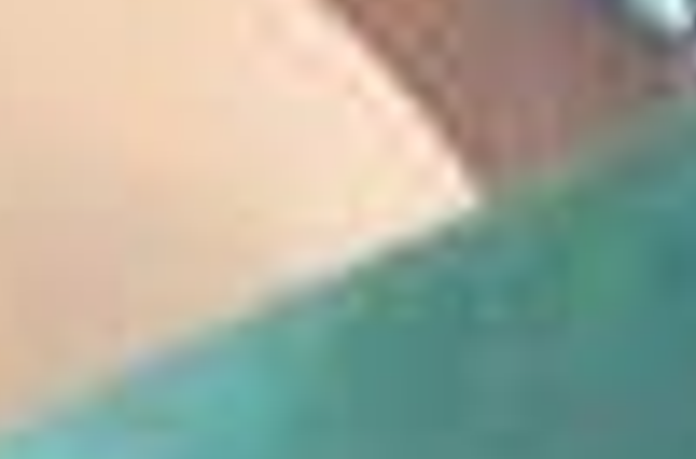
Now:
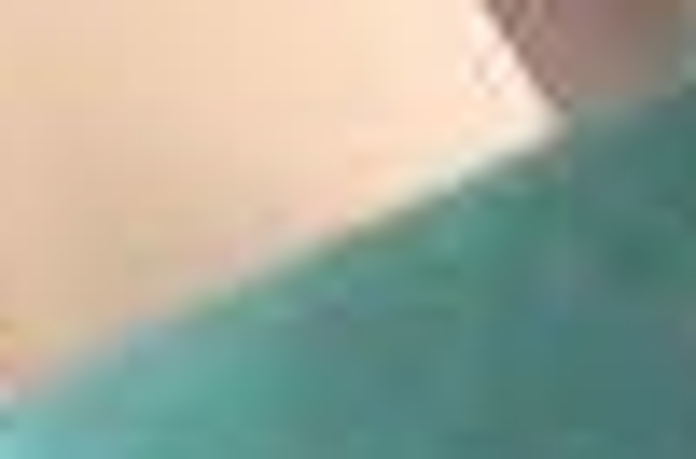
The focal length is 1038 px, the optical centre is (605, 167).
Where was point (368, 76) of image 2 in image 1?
[295, 172]
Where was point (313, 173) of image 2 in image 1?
[240, 265]
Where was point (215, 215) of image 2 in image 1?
[146, 309]
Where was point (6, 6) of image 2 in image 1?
out of view
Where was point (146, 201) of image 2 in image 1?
[80, 300]
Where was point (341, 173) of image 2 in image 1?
[268, 263]
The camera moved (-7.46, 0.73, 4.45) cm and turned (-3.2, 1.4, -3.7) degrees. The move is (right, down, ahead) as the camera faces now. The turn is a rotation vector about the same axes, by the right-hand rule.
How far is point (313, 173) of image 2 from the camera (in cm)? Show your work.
Match in image 1: (240, 265)
Lens distortion: too large to triangulate
Estimated depth ≈ 54.0 cm
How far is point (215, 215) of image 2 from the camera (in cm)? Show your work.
Match in image 1: (146, 309)
Lens distortion: too large to triangulate
Estimated depth ≈ 47.3 cm
